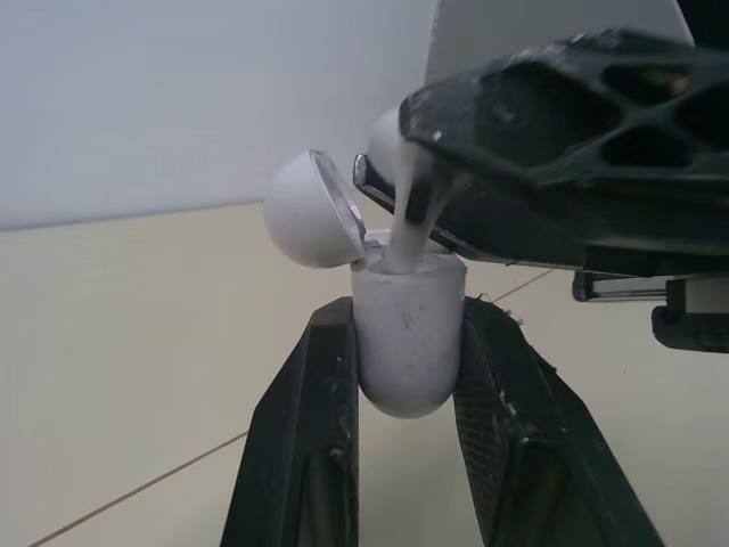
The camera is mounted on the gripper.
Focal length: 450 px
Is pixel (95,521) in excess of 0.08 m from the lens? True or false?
True.

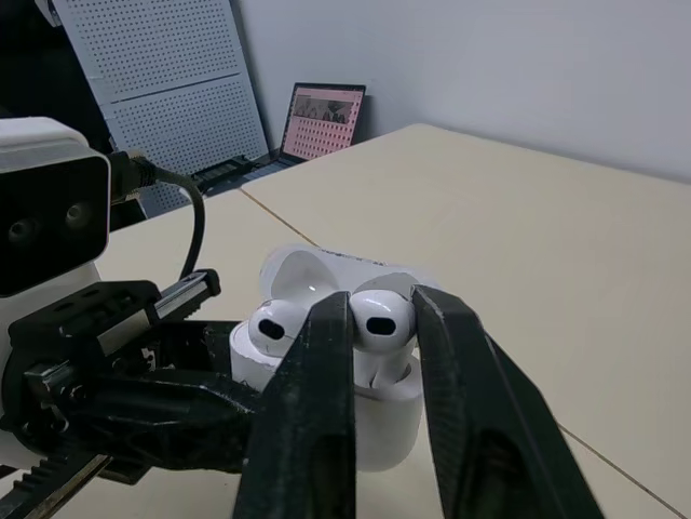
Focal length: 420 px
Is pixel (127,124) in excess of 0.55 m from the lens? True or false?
True.

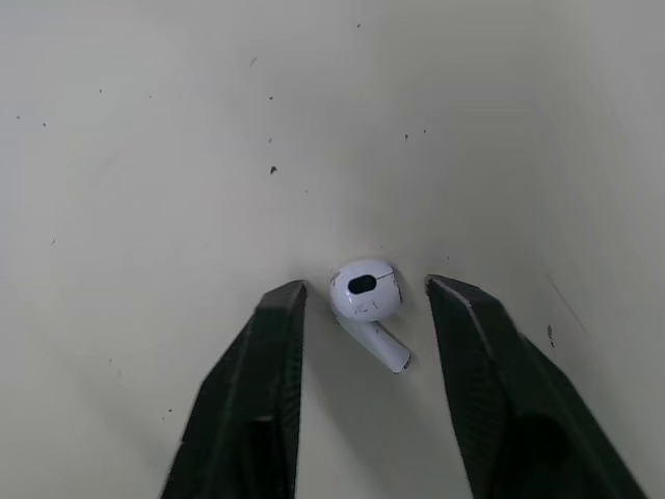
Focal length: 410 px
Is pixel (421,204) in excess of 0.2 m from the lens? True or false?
False.

